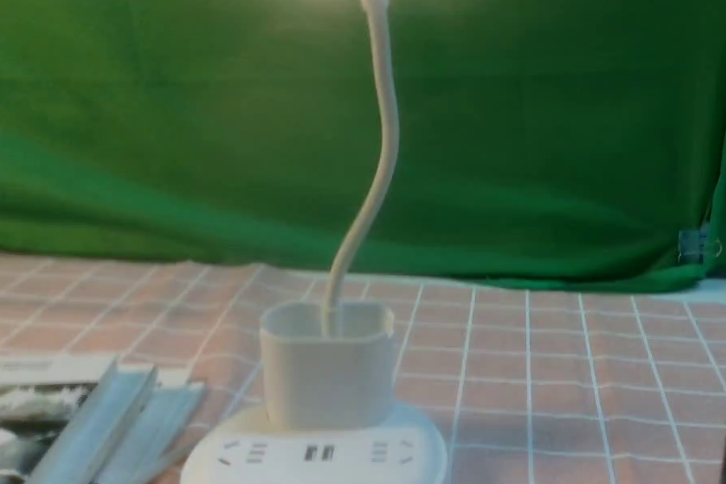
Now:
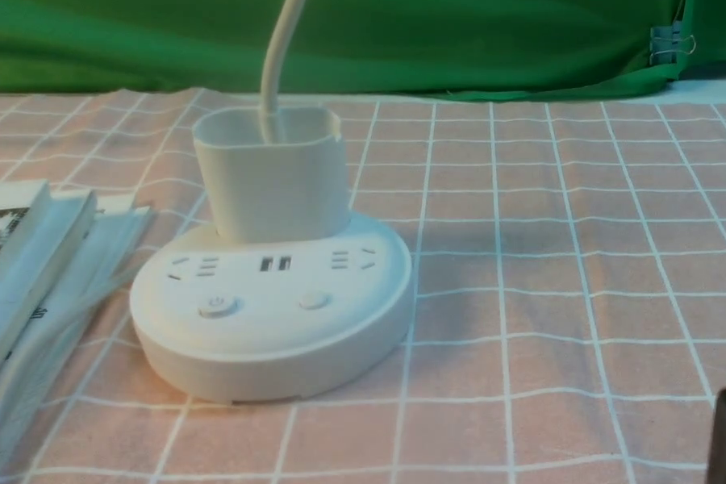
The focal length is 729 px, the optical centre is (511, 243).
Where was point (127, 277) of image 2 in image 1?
[178, 455]
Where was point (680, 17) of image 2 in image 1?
[707, 222]
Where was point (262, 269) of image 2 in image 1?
[307, 457]
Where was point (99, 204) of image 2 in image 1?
[158, 378]
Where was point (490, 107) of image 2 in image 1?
[526, 295]
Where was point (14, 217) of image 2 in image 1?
[83, 391]
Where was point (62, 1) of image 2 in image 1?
[147, 180]
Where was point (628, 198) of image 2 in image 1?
[657, 398]
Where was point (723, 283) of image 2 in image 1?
out of view
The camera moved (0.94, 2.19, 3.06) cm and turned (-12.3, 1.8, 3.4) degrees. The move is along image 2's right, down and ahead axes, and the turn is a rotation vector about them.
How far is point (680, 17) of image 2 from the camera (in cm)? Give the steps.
Match in image 1: (707, 222)
Lens distortion: small
With the camera's turn undone = (707, 222) rotated by (12.3, -1.8, -3.4) degrees = (682, 51)
Parallax in y = 51 - 17 = 34 px
Pixels from centre = 51 - 243 = -192 px
Depth = (focal length * move down - pixels from centre * move ahead) / parallax = (729 * 2.19 - (-192) * 3.06) / 34 = (1596.51 - (-587.52)) / 34 = 2184.03 / 34 = 64.2 cm
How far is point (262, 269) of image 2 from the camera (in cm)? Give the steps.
Match in image 1: (307, 457)
Lens distortion: small
With the camera's turn undone = (307, 457) rotated by (12.3, -1.8, -3.4) degrees = (299, 308)
Parallax in y = 308 - 269 = 39 px
Pixels from centre = 308 - 243 = 65 px
Depth = (focal length * move down - pixels from centre * move ahead) / parallax = (729 * 2.19 - 65 * 3.06) / 39 = (1596.51 - 198.9) / 39 = 1397.61 / 39 = 35.8 cm
